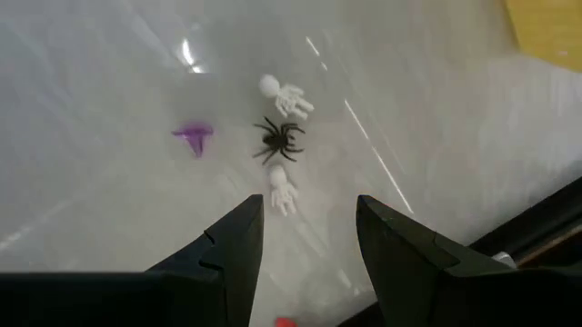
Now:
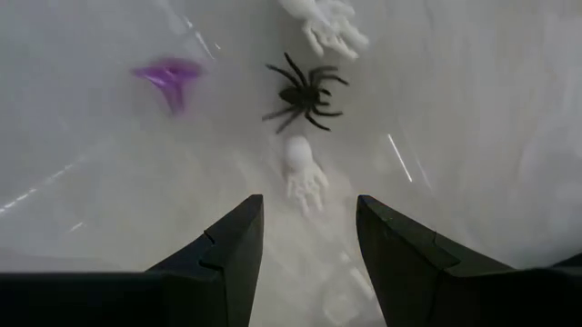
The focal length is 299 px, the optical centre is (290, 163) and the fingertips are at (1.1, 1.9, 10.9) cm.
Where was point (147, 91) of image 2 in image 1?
[181, 144]
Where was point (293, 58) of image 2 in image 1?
[269, 119]
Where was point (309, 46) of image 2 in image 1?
[279, 112]
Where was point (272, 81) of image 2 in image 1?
[257, 134]
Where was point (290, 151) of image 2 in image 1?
[272, 174]
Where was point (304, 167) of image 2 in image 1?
[280, 184]
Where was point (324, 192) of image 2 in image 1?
[296, 201]
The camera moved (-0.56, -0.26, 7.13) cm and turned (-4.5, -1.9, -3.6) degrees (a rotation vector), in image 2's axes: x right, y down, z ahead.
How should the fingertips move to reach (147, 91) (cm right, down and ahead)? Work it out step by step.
Same point in image 1: (181, 144)
Lens distortion: small
Corrected for the turn = (181, 144) rotated by (4.5, 1.9, 3.6) degrees = (193, 114)
Parallax in x = 193 - 147 = 46 px
Pixels from centre = 193 - 290 = -97 px
Depth = (focal length · move right - pixels from centre · move ahead) / parallax = (299 · (-0.56) - (-97) · 7.13) / 46 = (-167.44 - (-691.61)) / 46 = 524.17 / 46 = 11.4 cm
Right of the camera = (x - centre x) · depth / focal length = (147 - 290) · 11.4 / 299 = -5.5 cm
Down from the camera = (y - centre y) · depth / focal length = (91 - 163) · 11.4 / 299 = -2.7 cm
Offset = (right, down, depth) - fingertips = (-5.5, -2.7, 11.4) - (1.1, 1.9, 10.9) = (-6.6, -4.6, 0.5) cm
Between the fingers? no
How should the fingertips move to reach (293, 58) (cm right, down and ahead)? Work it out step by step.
Same point in image 1: (269, 119)
Lens distortion: small
Corrected for the turn = (269, 119) rotated by (4.5, 1.9, 3.6) degrees = (282, 94)
Parallax in y = 94 - 58 = 36 px
Pixels from centre = 94 - 163 = -69 px
Depth = (focal length · move down - pixels from centre · move ahead) / parallax = (299 · (-0.26) - (-69) · 7.13) / 36 = (-77.74 - (-491.97)) / 36 = 414.23 / 36 = 11.5 cm
Right of the camera = (x - centre x) · depth / focal length = (293 - 290) · 11.5 / 299 = 0.1 cm
Down from the camera = (y - centre y) · depth / focal length = (58 - 163) · 11.5 / 299 = -4.0 cm
Offset = (right, down, depth) - fingertips = (0.1, -4.0, 11.5) - (1.1, 1.9, 10.9) = (-1.0, -5.9, 0.6) cm
Between the fingers? no
